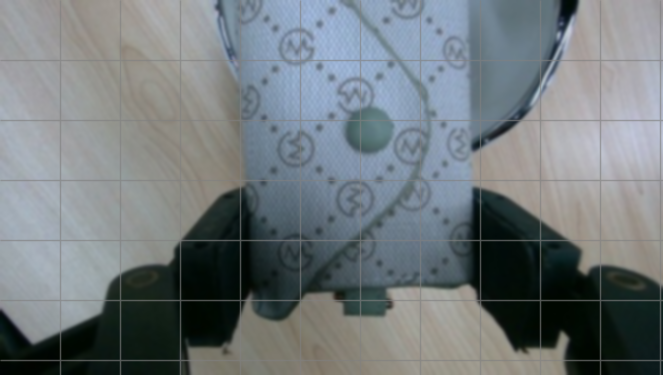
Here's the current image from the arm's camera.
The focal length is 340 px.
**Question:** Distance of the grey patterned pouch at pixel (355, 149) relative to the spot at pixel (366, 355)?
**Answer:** 20.7 cm.

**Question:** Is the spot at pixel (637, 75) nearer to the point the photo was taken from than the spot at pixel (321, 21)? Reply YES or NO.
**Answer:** NO.

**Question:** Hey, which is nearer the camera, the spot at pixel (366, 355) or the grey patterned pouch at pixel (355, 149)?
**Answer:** The grey patterned pouch at pixel (355, 149).

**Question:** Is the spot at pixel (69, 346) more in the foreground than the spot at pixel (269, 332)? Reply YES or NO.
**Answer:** YES.

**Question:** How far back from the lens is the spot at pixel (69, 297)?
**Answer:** 19.2 cm.

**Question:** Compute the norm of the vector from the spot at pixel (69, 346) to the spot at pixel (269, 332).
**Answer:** 17.4 cm.

